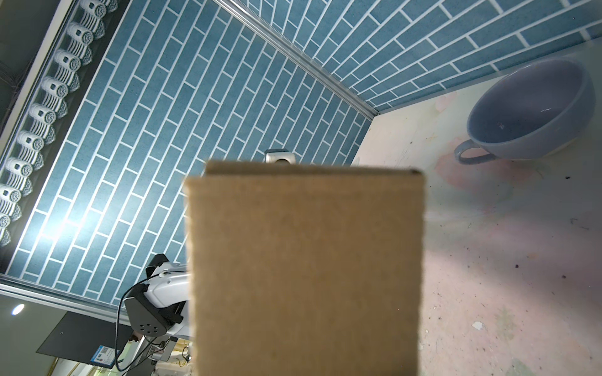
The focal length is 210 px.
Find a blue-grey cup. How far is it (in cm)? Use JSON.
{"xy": [527, 110], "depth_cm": 31.9}
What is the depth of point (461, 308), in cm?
30.5
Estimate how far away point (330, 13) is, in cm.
53.3
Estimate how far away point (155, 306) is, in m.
0.376
